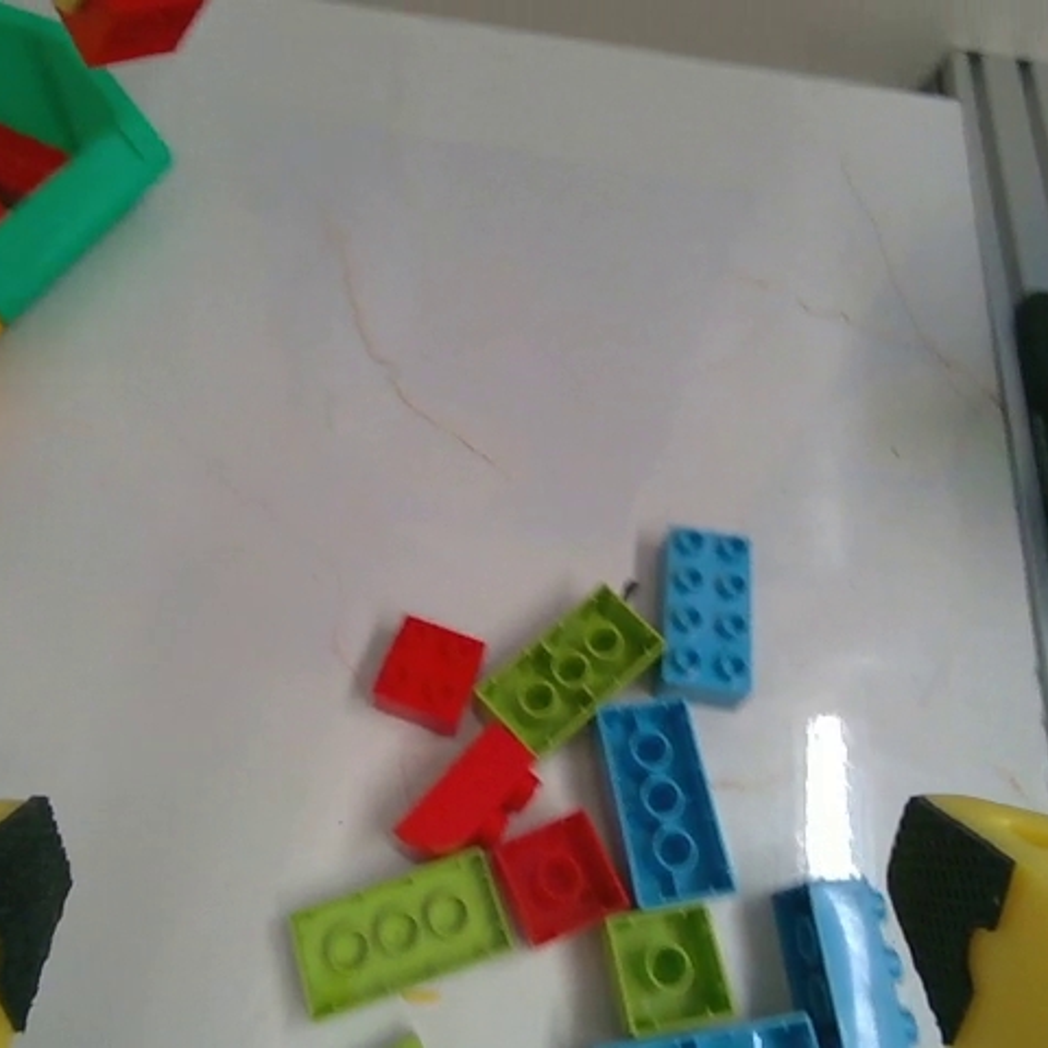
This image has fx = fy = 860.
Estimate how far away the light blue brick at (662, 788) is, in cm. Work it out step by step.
Real size ~ 6.3 cm
Edge pixels: (643, 703), (687, 901)
Size in pixels = sqrt((687 - 643)**2 + (901 - 703)**2) = 203 px
Distance = focal length * real size / size in pixels = 860 * 6.3 / 203 = 26.7 cm
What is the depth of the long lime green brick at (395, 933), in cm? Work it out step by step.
Real size ~ 6.4 cm
Edge pixels: (300, 969), (498, 895)
Size in pixels = sqrt((498 - 300)**2 + (969 - 895)**2) = 211 px
Distance = focal length * real size / size in pixels = 860 * 6.4 / 211 = 26.1 cm
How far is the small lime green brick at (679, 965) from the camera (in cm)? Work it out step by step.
Real size ~ 3.1 cm
Edge pixels: (617, 979), (720, 957)
Size in pixels = sqrt((720 - 617)**2 + (979 - 957)**2) = 105 px
Distance = focal length * real size / size in pixels = 860 * 3.1 / 105 = 25.4 cm
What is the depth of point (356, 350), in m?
0.392
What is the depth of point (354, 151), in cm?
46.1
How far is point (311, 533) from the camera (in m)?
0.344
